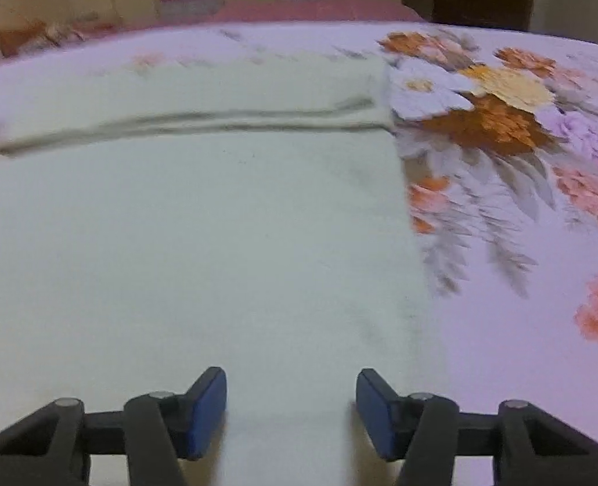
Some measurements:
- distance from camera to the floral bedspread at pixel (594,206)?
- ~260 millimetres.
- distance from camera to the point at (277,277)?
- ~216 millimetres.
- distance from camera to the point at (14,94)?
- ~470 millimetres.
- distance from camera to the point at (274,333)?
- ~191 millimetres.
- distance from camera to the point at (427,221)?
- ~247 millimetres.
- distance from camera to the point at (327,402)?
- ~165 millimetres.
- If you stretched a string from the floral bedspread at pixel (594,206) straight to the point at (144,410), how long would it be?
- ~309 millimetres.
